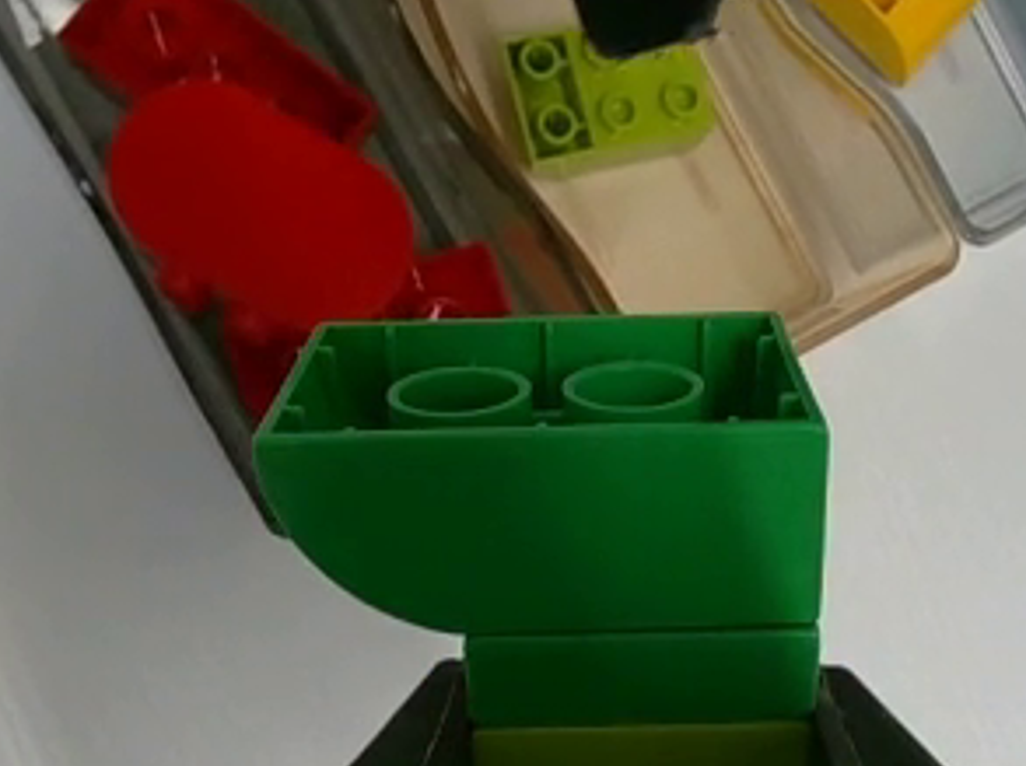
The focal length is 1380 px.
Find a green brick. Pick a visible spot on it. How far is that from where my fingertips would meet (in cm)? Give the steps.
Where the fingertips would meet: pixel (643, 696), depth ≈ 14.9 cm
Green brick: pixel (586, 110), depth ≈ 33.4 cm
Forward = object depth − fingertip depth = 33.4 − 14.9 = 18.5 cm
Right of the fingertips ≈ -1.7 cm
Down from the fingertips ≈ -11.5 cm
Total distance = √(forward² + right² + down²) = √(18.5² + (-1.7)² + (-11.5)²) = 21.8 cm
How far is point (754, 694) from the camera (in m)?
0.125
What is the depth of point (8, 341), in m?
0.320
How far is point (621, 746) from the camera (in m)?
0.126
